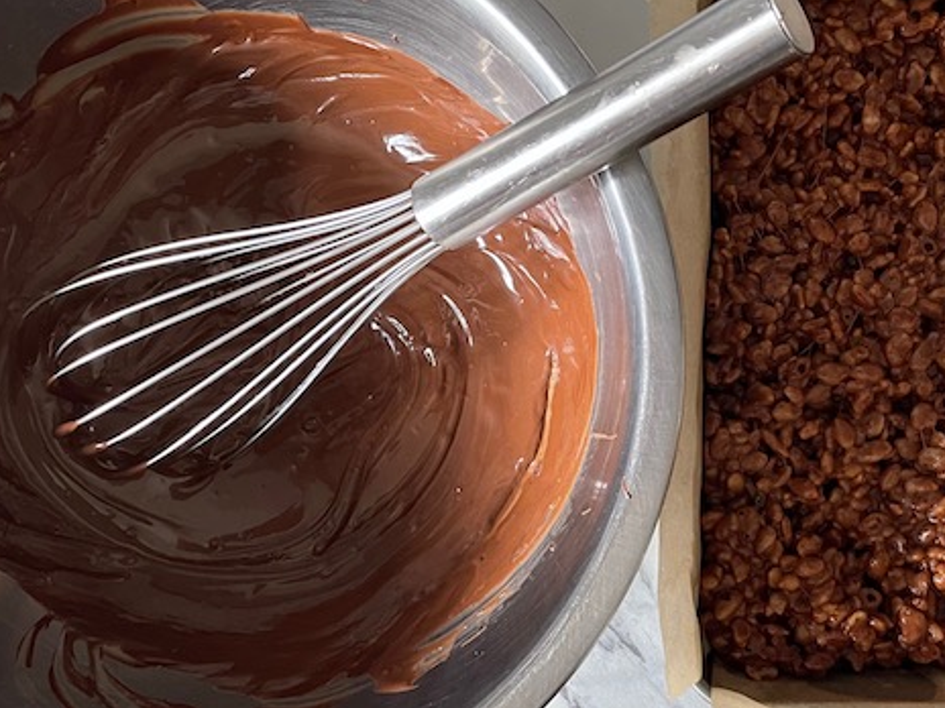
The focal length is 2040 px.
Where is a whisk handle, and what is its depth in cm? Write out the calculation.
Location: (616, 110)
Edge pixels: (420, 220), (799, 5)
Size in pixels = sqrt((799 - 420)^2 + (220 - 5)^2) = 436 px
True size: about 12.6 cm
Distance from the camera = focal length * true size / size in pixels = 2040 * 12.6 / 436 = 59.0 cm
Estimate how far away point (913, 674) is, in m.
0.744
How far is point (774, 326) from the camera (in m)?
0.731
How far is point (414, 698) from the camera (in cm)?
66.6
